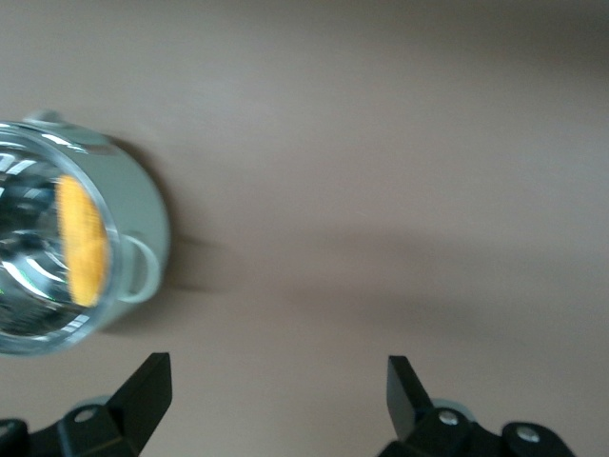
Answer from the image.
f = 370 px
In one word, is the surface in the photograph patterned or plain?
Plain

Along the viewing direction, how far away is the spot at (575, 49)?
16.7 in.

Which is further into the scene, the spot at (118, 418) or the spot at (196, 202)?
The spot at (196, 202).

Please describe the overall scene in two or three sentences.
A pale green pot-like appliance with a shiny metallic interior and a yellow object inside it stands at the left edge of a plain, greyish-beige surface. Two black gripper fingers with visible screws extend into view along the bottom. The remainder of the surface is empty apart from soft shadows.

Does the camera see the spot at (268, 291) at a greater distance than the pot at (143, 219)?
Yes.

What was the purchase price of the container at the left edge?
The photograph cannot show its price.

